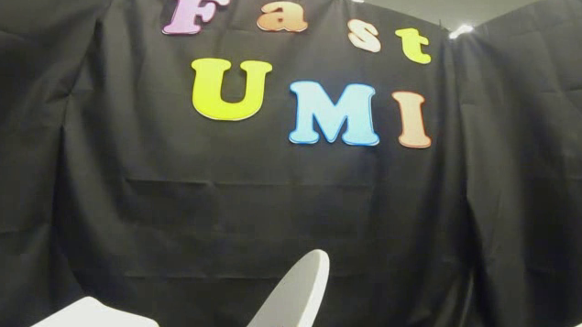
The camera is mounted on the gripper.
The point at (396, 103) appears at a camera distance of 120.3 cm.
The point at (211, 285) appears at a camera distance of 88.7 cm.
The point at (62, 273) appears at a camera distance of 73.2 cm.
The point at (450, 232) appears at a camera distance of 107.9 cm.
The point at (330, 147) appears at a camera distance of 109.2 cm.
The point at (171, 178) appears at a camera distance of 95.6 cm.
